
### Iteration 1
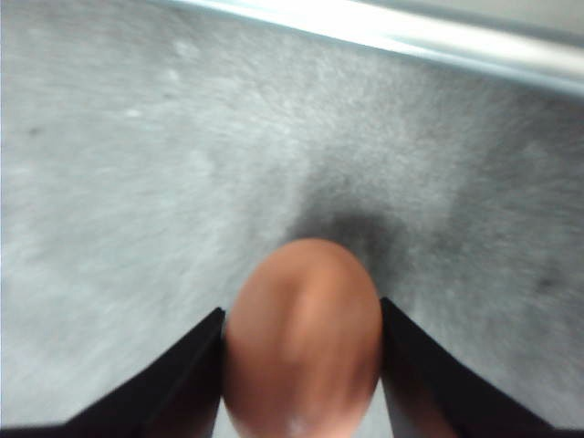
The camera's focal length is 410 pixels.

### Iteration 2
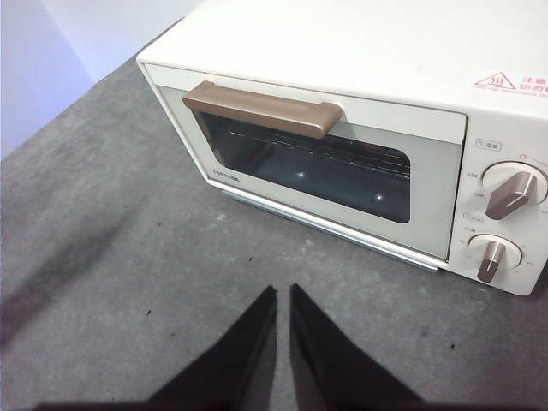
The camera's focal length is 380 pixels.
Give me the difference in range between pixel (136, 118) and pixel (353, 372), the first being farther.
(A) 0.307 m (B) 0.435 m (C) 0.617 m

(C) 0.617 m

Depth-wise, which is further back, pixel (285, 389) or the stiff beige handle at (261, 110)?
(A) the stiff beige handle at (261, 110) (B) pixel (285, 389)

(B) pixel (285, 389)

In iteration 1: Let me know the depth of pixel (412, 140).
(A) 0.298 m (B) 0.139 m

(B) 0.139 m

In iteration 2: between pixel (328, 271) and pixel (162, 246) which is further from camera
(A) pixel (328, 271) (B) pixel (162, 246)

(B) pixel (162, 246)

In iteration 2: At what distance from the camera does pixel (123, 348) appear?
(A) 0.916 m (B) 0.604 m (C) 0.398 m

(C) 0.398 m

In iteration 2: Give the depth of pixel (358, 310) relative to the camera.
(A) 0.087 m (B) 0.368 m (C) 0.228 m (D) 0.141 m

(B) 0.368 m

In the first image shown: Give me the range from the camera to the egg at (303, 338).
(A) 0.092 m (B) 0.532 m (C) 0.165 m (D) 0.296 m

(A) 0.092 m

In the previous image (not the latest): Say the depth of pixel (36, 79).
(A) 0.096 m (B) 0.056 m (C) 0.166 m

(C) 0.166 m

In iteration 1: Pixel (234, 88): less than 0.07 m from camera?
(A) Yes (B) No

(B) No

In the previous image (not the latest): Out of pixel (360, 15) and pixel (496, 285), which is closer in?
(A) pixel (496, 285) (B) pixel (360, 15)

(B) pixel (360, 15)

